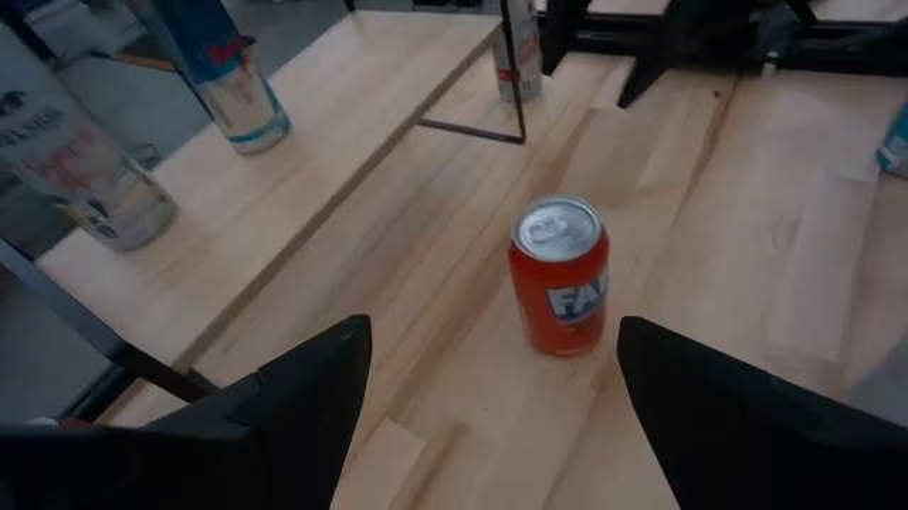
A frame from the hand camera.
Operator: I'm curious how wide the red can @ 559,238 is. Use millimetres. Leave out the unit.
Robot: 59
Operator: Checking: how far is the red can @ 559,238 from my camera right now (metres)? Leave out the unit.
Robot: 0.279
